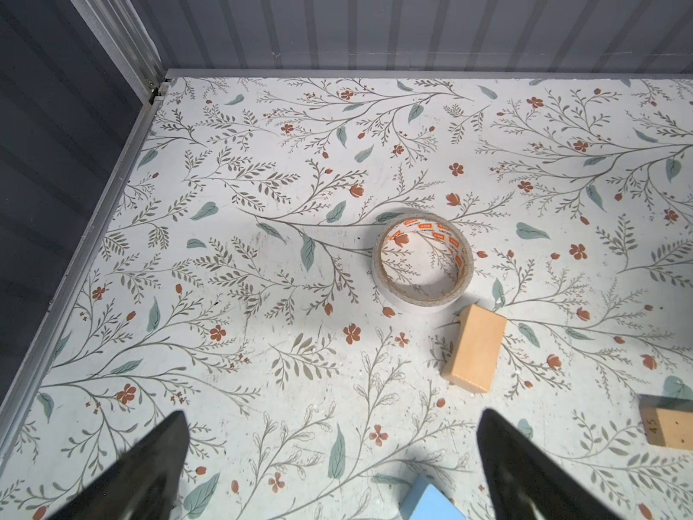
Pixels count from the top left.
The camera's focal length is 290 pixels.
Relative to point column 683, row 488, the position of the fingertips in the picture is higher.
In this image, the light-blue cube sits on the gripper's right.
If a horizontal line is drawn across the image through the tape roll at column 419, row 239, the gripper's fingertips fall below it.
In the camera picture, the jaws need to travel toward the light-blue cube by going down.
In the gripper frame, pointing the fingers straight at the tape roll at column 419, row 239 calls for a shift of 3.7 inches to the right and 1.2 inches down.
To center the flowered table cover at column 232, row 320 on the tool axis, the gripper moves 3.7 inches to the left and 3.5 inches down.
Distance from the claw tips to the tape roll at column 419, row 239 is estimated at 9.4 inches.
